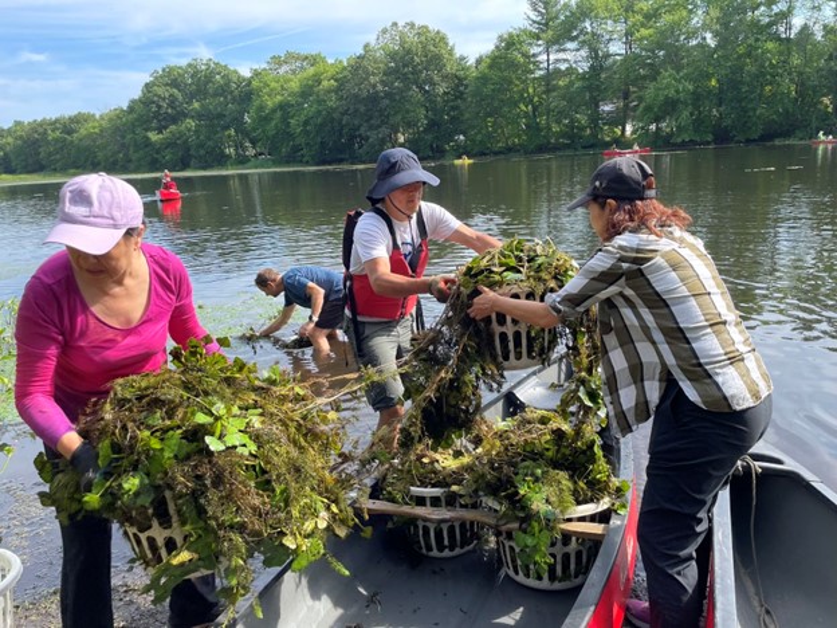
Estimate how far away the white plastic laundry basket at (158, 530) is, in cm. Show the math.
Endpoints: (131, 551), (177, 515)
Real size ≈ 23.0 cm
Size in the image = √((177 - 131)² + (551 - 515)²) = 58 px
Focal length ≈ 680 px
Distance = focal length × real size / size in the image = 680 × 23.0 / 58 = 269.7 cm
